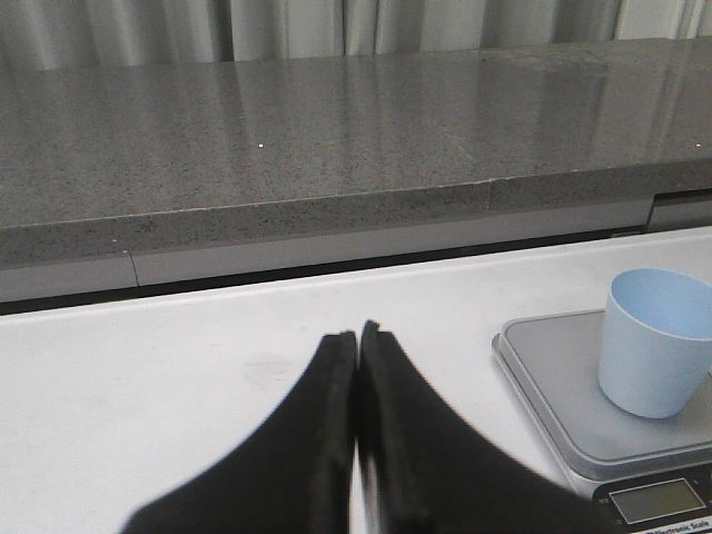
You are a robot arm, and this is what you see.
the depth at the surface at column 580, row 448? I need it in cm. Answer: about 35.9 cm
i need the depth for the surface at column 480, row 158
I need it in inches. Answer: about 24.8 in
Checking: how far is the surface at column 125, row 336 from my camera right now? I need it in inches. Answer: about 19.9 in
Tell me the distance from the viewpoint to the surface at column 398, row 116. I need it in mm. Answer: about 765 mm
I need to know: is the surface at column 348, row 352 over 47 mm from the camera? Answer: yes
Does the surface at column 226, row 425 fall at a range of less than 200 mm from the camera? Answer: no
